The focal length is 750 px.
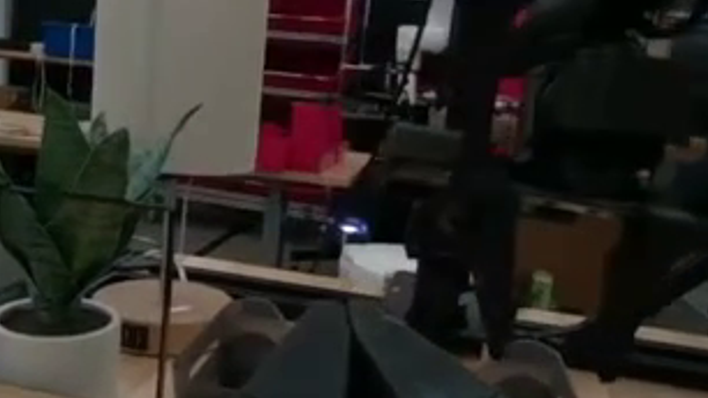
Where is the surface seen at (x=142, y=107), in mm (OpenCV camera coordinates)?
(-183, -79, 632)

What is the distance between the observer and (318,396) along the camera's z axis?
74 mm

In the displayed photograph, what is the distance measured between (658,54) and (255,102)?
1.485 feet

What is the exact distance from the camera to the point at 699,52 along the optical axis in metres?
0.316

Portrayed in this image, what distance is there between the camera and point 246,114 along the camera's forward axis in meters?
0.704

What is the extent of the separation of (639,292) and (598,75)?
0.099 m

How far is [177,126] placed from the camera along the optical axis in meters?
0.648

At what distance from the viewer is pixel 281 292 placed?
0.909 m

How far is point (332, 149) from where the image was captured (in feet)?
9.043

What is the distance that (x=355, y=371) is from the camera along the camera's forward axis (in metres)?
0.090

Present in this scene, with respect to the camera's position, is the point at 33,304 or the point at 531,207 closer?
the point at 531,207

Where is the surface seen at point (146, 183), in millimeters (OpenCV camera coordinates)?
(-153, -11, 540)

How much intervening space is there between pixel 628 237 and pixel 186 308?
0.497 meters

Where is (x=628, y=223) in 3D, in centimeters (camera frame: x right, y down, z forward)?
(12.4, 1.1, 35.3)

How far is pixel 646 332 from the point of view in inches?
35.08

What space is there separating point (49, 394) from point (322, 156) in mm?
2180

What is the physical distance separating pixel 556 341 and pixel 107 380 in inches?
18.21

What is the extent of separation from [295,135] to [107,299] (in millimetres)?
1929

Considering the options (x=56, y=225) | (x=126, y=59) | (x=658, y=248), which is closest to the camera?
(x=658, y=248)

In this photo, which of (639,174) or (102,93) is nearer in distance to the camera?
(639,174)

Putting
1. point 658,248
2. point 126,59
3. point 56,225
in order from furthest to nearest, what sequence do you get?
point 126,59 → point 56,225 → point 658,248

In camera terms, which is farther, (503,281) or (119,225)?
(119,225)

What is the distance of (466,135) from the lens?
365 mm
